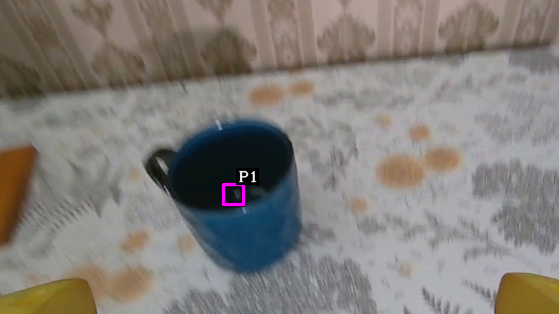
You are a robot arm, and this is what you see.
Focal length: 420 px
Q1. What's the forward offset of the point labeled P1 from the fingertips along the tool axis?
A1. 0.220 meters

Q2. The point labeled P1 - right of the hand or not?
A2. no

